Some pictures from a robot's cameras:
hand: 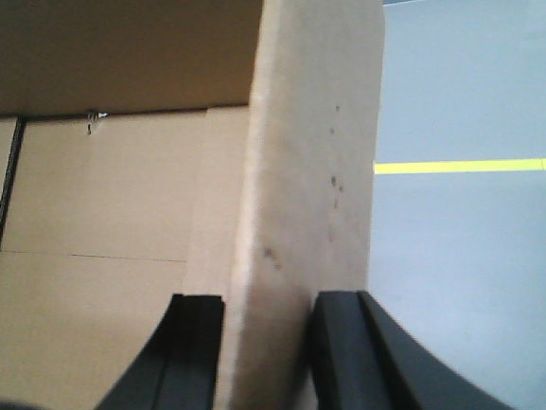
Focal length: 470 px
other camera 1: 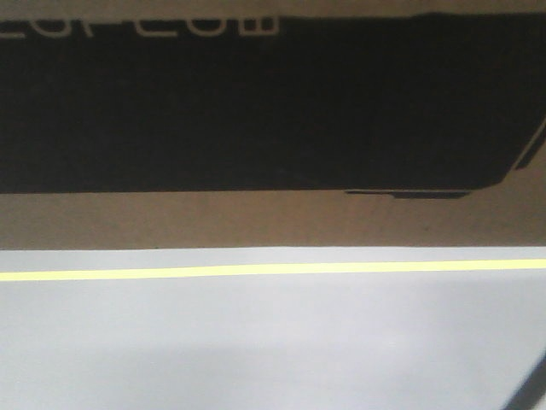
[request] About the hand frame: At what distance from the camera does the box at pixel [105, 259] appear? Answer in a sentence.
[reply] It's roughly 36 cm from the lens.
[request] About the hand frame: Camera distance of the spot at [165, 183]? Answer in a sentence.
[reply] I'd say 36 cm.
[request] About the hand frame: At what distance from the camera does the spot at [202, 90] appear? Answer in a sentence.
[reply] It's about 34 cm away.
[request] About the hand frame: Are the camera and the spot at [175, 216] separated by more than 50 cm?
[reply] no
